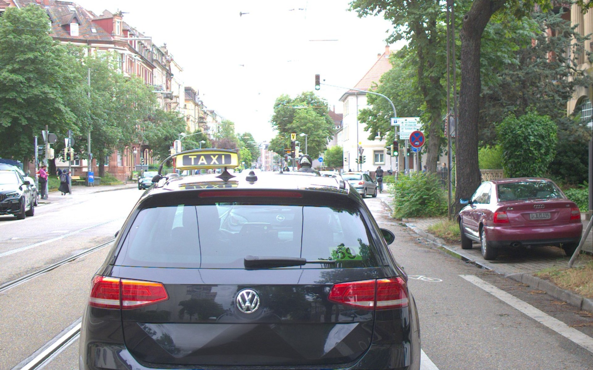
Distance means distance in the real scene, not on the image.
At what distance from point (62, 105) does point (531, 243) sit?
61.2 metres

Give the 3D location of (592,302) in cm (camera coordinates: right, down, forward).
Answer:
(339, 137, 1204)

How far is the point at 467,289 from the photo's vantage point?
13947 mm

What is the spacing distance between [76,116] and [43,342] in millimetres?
67940

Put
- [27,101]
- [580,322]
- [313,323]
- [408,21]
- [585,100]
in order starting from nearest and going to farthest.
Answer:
[313,323] → [580,322] → [408,21] → [585,100] → [27,101]

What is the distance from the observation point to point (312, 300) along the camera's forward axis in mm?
4838

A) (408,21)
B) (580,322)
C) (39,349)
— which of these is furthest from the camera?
(408,21)

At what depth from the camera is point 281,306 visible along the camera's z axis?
15.9 ft

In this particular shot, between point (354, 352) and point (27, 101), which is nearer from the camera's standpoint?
point (354, 352)

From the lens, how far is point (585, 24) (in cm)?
4484

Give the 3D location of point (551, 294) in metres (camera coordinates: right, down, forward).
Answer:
(3.30, 1.45, 13.60)

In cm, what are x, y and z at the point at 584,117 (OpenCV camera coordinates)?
(1211, -267, 4425)

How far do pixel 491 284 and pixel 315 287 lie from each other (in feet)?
33.7

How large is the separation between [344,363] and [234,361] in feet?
1.72

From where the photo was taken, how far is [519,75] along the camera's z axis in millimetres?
38970

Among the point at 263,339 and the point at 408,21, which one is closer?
the point at 263,339

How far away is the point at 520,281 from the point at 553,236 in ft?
8.92

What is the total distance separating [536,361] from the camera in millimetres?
8699

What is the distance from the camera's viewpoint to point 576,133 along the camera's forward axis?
131ft

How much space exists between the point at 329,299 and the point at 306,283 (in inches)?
5.8

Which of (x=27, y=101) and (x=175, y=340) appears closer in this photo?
(x=175, y=340)

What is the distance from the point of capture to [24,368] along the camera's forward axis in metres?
8.08

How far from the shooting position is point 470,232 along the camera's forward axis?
2101cm
